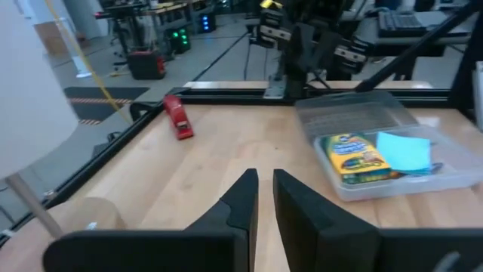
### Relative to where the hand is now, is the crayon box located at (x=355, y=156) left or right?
Right.

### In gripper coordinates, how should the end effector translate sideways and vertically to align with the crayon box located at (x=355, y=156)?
0.160m right; 0.097m down.

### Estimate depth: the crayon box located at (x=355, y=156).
0.370m.

